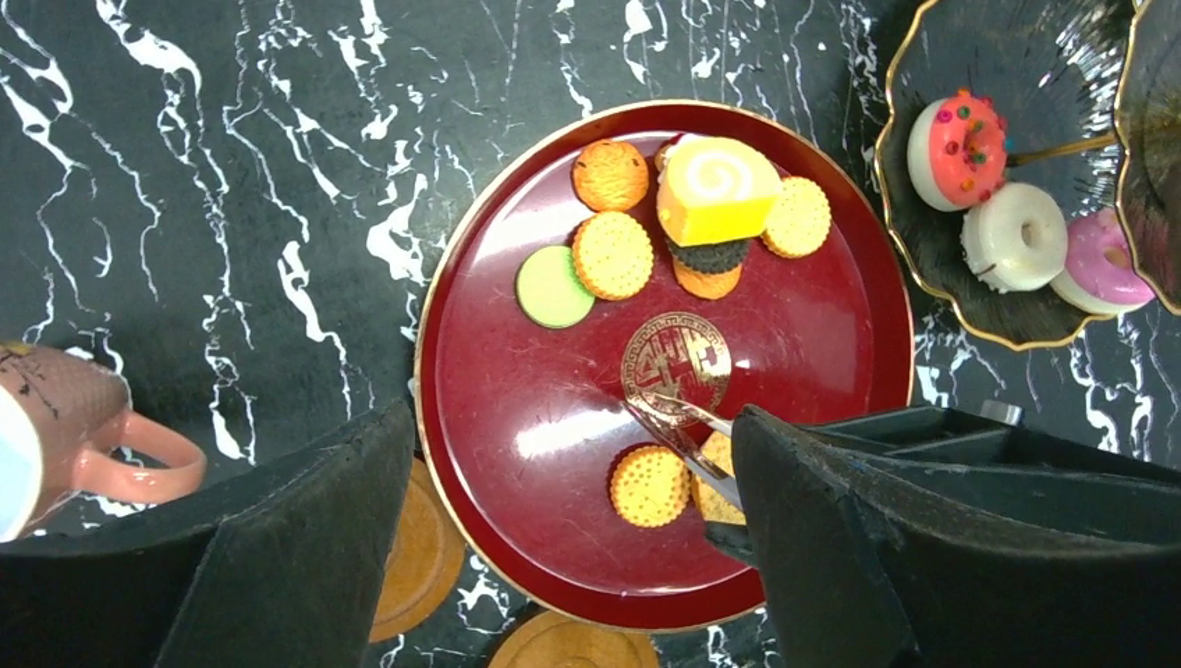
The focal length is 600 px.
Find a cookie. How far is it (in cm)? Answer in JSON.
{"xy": [609, 174], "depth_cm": 33.2}
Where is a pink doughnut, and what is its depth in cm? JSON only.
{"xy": [1100, 285], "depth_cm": 37.8}
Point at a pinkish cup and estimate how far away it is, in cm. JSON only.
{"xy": [67, 416], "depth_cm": 21.7}
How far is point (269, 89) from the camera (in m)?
0.297
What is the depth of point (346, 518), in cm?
10.7
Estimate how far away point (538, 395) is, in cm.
34.0
